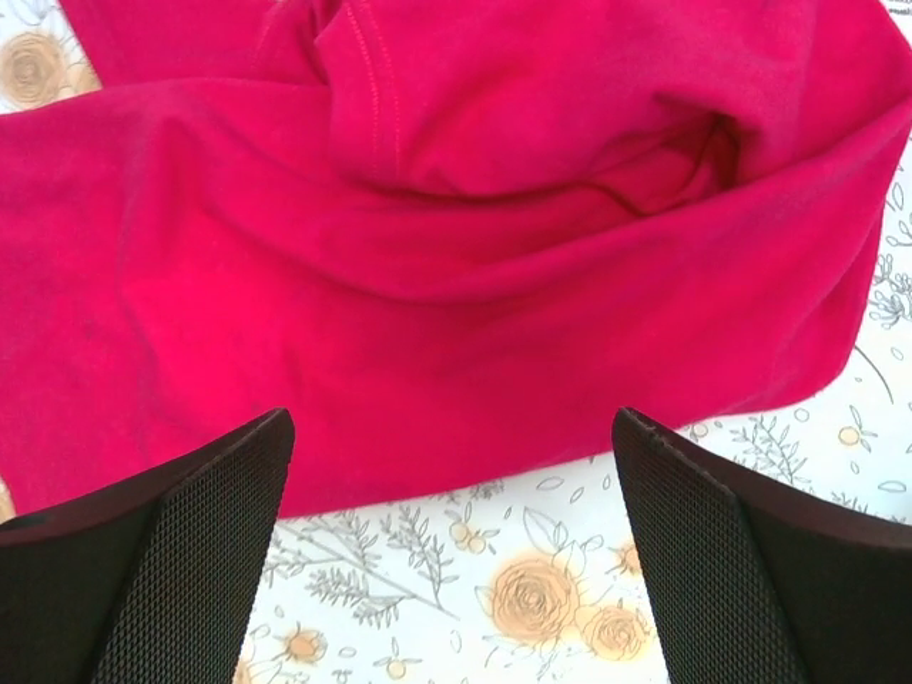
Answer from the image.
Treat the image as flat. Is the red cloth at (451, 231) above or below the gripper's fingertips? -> Above
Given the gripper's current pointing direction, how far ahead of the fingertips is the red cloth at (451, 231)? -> About 12.1 centimeters
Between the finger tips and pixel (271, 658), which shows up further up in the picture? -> The finger tips
